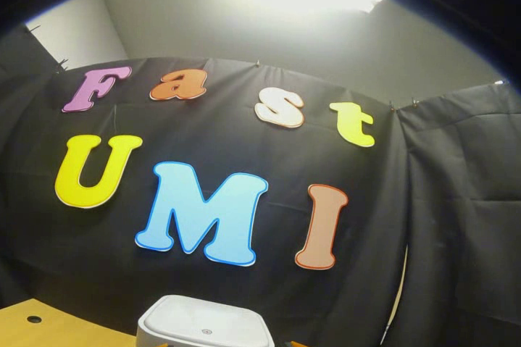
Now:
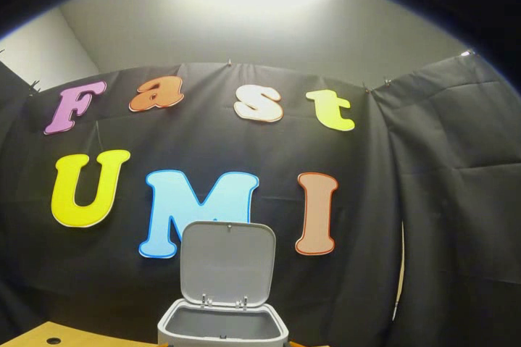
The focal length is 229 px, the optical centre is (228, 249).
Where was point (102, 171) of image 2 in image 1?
[112, 154]
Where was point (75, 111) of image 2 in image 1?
[96, 93]
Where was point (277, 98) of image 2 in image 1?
[299, 105]
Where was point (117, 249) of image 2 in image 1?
[113, 235]
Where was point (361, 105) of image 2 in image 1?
[385, 123]
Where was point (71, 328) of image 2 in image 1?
[54, 309]
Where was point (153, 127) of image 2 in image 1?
[170, 117]
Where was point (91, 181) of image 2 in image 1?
[99, 163]
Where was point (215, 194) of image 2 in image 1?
[221, 193]
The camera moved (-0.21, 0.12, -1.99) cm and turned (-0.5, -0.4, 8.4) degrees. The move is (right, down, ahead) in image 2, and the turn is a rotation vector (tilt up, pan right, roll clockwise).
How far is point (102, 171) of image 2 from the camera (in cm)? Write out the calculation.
Match in image 1: (112, 154)
Lens distortion: too large to triangulate
Estimated depth ≈ 64.8 cm
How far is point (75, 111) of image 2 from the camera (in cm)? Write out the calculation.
Match in image 1: (96, 93)
Lens distortion: too large to triangulate
Estimated depth ≈ 63.8 cm
